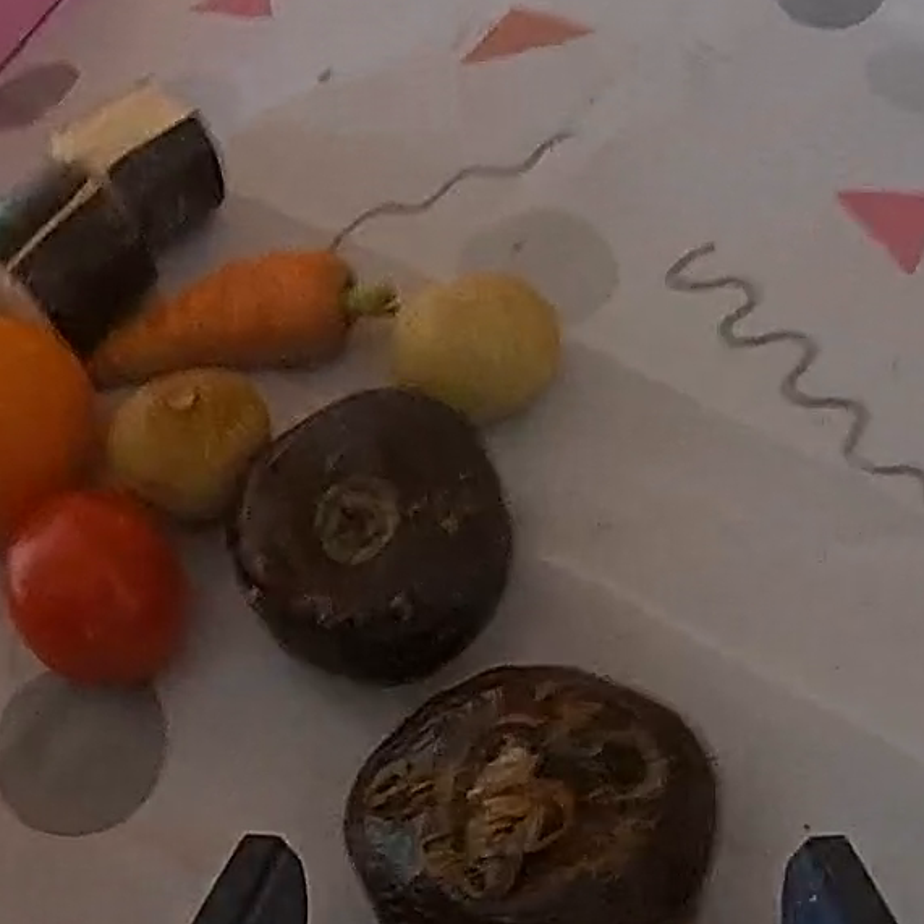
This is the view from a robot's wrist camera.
Query: Would a robot be mistaken if it reported that the dark brown round fruit @ [369, 528] appears left of the tomato @ [91, 563] in the camera image?
1: no 2: yes
Result: 2: yes
Query: If the picture were mirrored vertically, on which side of the dark brown round fruit @ [369, 528] would the tomato @ [91, 563] show up, right or left?
1: left 2: right
Result: 1: left
